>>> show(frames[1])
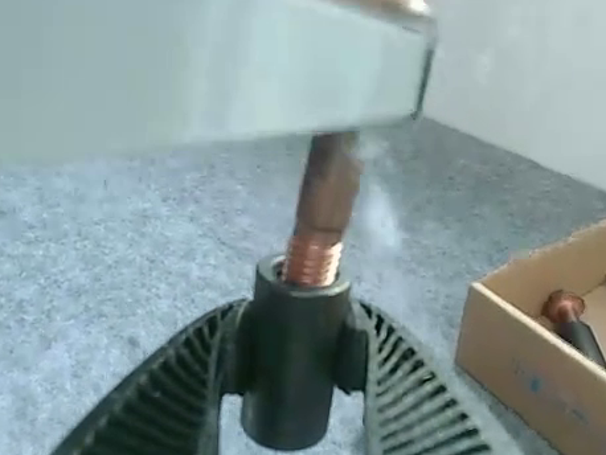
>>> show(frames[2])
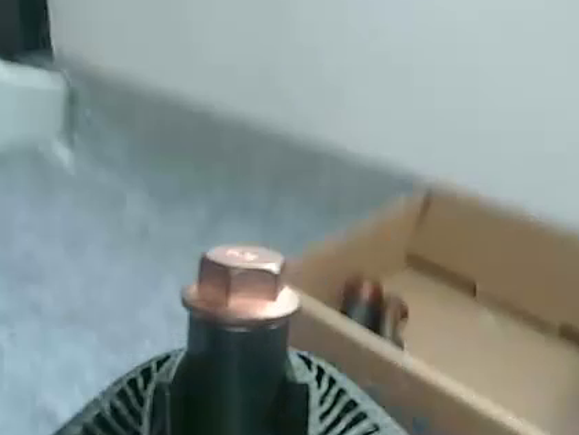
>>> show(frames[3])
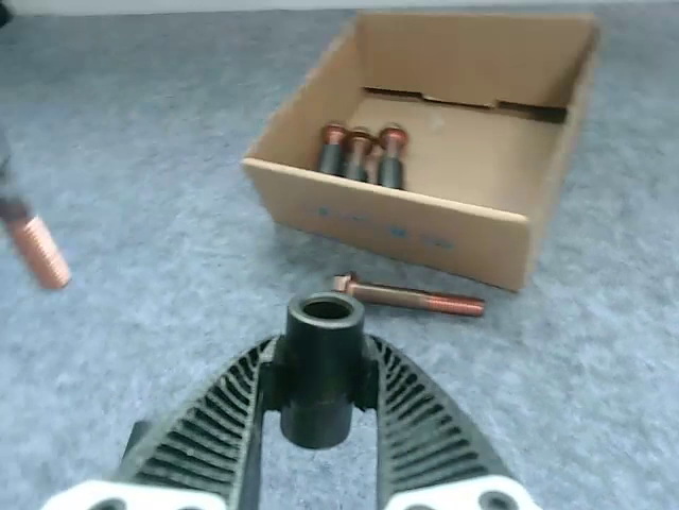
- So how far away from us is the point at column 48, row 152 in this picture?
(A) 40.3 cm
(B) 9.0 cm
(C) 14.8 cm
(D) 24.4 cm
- A
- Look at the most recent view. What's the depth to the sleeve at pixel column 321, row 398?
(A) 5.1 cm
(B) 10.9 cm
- B
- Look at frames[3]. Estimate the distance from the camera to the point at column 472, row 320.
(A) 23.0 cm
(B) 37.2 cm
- A
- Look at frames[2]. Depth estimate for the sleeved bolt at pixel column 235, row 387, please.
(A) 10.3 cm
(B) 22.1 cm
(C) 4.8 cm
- A
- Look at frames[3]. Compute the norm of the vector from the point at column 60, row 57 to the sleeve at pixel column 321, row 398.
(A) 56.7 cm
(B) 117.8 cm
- A
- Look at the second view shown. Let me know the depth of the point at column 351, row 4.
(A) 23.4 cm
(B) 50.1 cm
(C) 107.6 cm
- B
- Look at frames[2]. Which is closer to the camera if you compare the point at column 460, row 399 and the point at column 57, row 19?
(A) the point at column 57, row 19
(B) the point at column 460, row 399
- B
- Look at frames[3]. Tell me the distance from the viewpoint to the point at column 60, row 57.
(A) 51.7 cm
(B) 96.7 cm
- A
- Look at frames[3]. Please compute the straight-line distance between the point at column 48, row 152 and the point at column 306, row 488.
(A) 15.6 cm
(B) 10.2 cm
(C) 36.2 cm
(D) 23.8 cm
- C
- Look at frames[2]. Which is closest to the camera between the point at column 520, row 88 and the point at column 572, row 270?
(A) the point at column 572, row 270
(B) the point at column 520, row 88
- A
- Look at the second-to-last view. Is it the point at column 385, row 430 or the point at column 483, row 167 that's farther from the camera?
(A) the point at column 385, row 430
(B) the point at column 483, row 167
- B
